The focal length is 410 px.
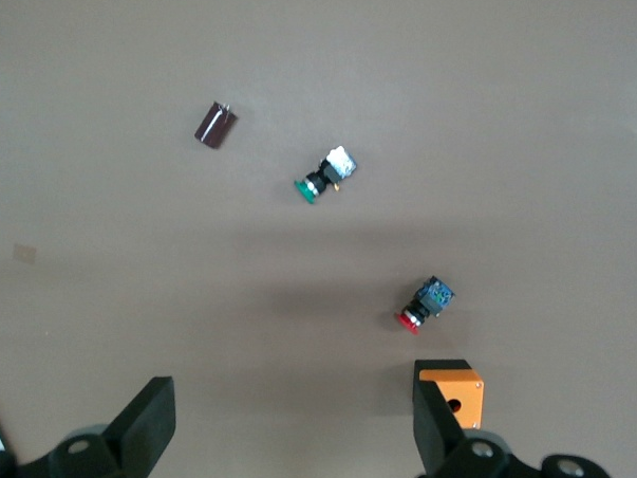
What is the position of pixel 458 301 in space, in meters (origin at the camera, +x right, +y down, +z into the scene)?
(0.197, 0.088, 0.569)

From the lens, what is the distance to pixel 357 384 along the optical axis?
59.3 centimetres

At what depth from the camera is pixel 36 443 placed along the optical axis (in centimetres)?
61.1

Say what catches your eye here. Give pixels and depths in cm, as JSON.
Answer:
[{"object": "red-capped button", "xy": [424, 306], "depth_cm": 54.9}, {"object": "green-capped button", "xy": [325, 178], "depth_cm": 51.7}]

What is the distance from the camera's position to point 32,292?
0.568 m

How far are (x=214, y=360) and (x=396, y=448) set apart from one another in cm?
30.4

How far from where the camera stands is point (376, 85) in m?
0.516

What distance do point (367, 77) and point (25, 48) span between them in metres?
0.426

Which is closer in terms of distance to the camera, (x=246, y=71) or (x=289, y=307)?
(x=246, y=71)

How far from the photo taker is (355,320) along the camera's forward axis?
575mm

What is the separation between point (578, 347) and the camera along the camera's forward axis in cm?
58.2

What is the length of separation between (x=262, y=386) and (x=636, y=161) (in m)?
0.600

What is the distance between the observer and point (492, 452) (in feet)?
0.329

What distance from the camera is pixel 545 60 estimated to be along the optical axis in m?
0.510

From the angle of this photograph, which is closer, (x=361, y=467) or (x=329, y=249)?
(x=329, y=249)

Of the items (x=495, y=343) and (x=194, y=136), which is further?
(x=495, y=343)

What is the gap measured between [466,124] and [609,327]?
0.361 metres

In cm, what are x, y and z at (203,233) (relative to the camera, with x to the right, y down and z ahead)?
(-15.4, -0.8, 55.2)
